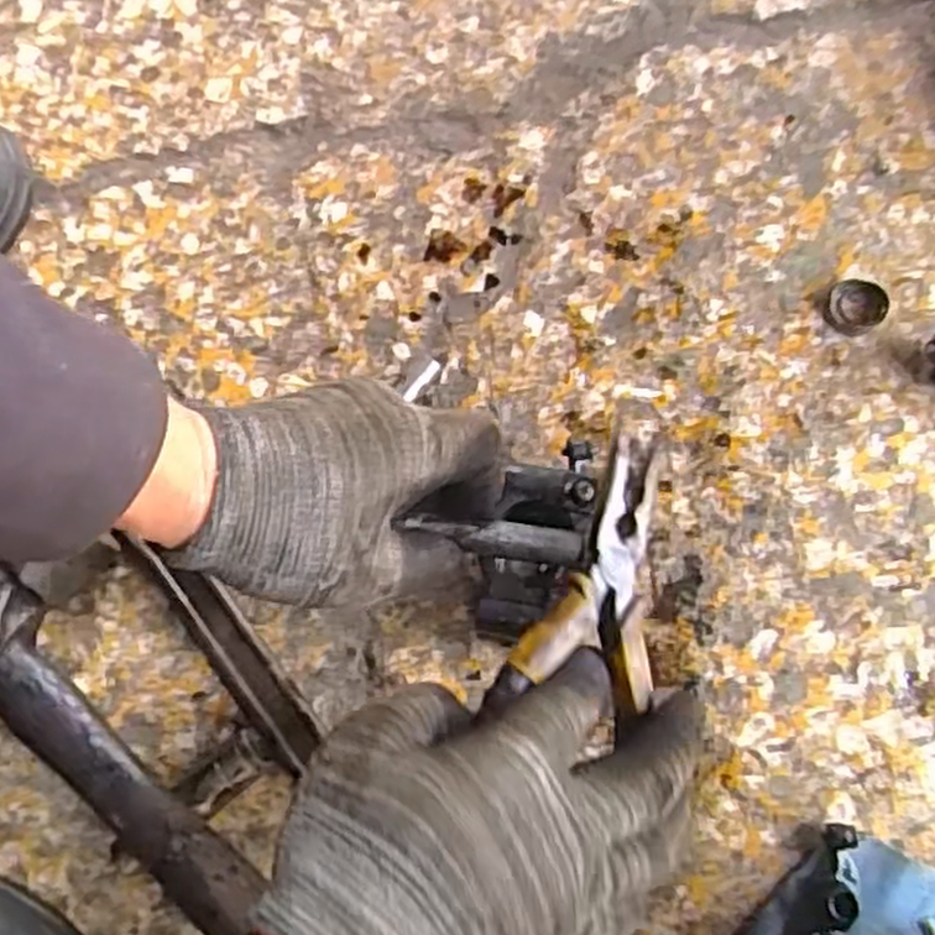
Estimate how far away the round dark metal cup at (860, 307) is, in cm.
46.5
